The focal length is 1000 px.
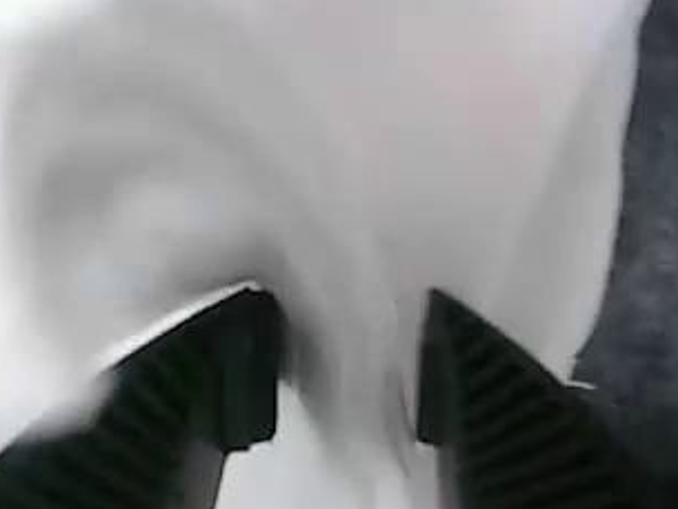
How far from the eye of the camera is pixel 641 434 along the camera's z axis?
0.16 metres

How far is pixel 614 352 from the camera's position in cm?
15.3

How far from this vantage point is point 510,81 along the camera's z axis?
12.3 centimetres

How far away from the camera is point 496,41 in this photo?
121 millimetres

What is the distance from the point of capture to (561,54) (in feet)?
0.40

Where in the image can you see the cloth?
(174, 70)

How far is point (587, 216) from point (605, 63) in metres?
0.02

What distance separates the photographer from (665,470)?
0.16m

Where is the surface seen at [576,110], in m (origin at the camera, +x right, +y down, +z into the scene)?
(0.030, -0.018, 0.125)

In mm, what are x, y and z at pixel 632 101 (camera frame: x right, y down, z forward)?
(39, -20, 131)

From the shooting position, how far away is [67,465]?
98mm

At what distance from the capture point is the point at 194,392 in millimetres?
111

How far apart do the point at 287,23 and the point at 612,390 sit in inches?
3.05

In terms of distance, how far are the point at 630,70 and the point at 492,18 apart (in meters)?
0.02
